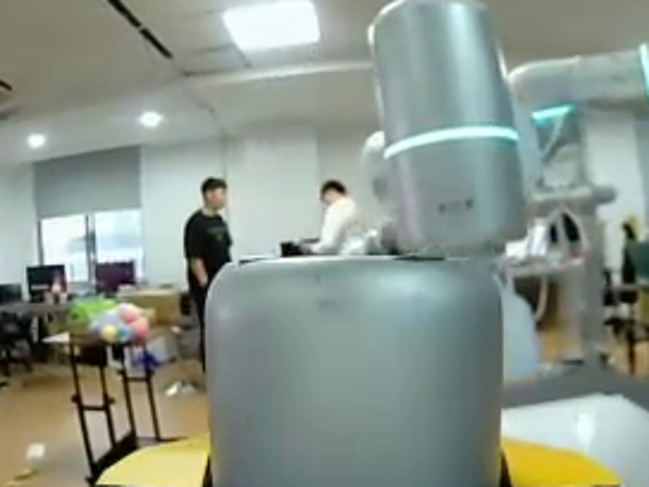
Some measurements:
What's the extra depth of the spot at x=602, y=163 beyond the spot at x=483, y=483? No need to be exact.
4.4 meters
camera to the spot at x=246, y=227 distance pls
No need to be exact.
5.0 meters
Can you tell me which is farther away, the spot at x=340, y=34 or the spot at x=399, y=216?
The spot at x=340, y=34
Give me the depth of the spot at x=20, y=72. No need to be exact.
3.3 meters
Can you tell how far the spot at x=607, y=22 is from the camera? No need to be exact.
3.3 meters
